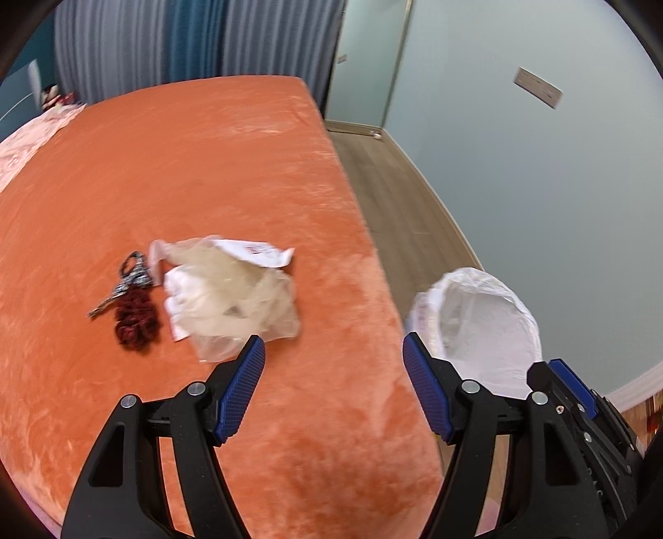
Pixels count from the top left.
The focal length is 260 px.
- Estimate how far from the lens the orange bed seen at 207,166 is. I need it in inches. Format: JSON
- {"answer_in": 18.6}
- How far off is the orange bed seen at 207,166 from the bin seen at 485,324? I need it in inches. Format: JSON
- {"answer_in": 26.0}
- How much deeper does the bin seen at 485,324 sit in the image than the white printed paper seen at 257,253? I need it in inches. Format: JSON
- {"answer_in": 5.2}
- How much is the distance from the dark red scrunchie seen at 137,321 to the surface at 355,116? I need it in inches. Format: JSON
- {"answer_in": 82.5}
